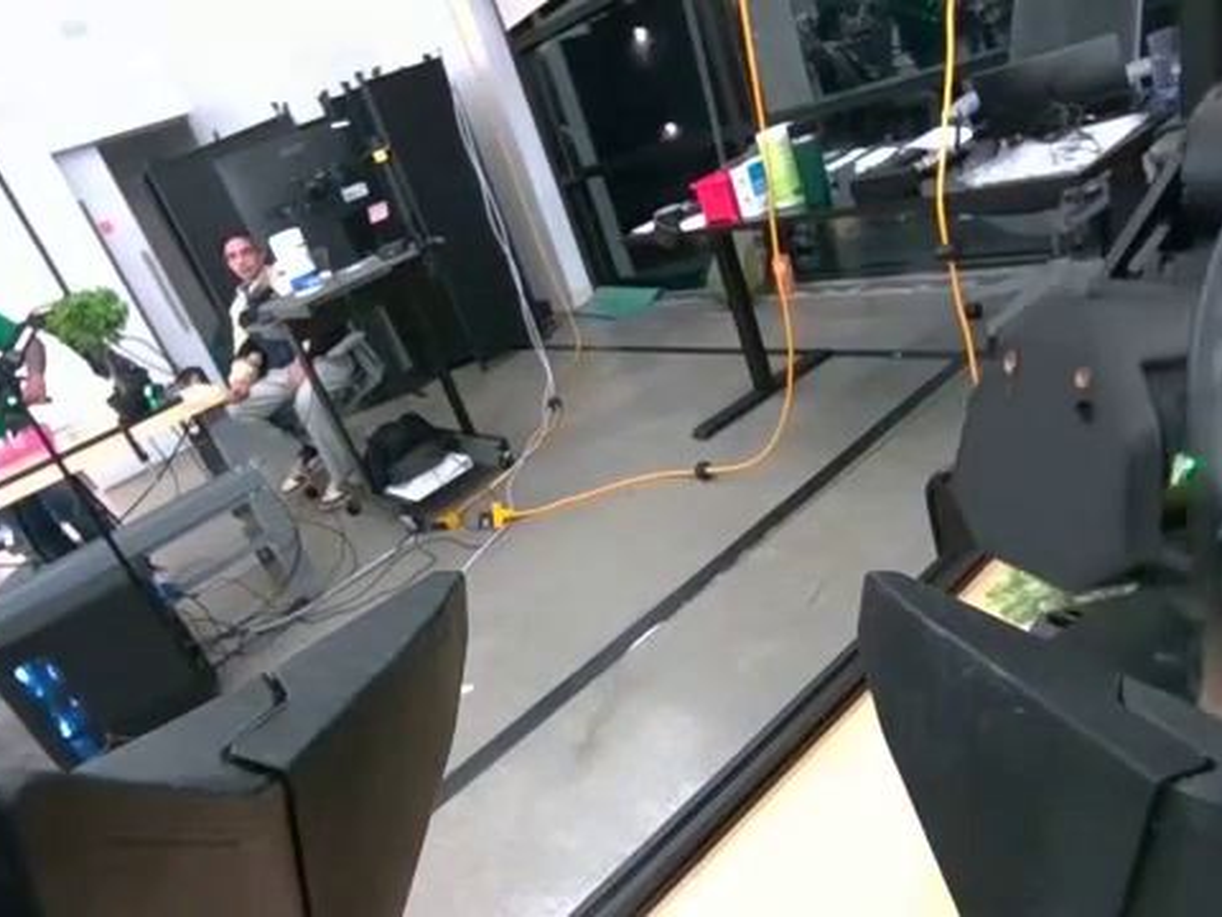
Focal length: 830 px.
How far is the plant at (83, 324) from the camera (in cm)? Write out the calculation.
Physical size ≈ 21.9 cm
Edges: (67, 346), (108, 291)
Size in the image = √((108 − 67)² + (346 − 291)²) = 69 px
Depth = focal length × physical size / size in the image = 830 × 21.9 / 69 = 263.4 cm
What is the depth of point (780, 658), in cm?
205.5
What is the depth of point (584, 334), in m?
5.67
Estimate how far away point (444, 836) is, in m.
1.88
